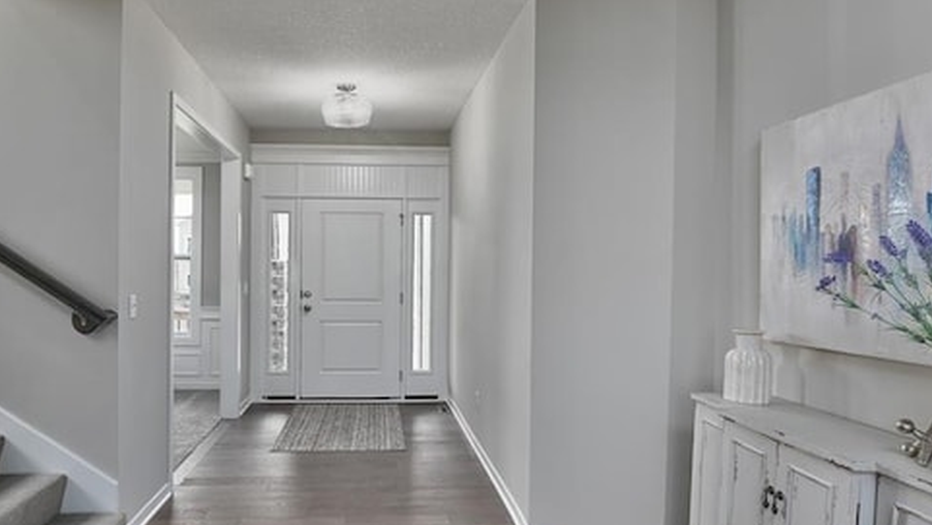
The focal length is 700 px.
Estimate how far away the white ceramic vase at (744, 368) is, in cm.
230.2
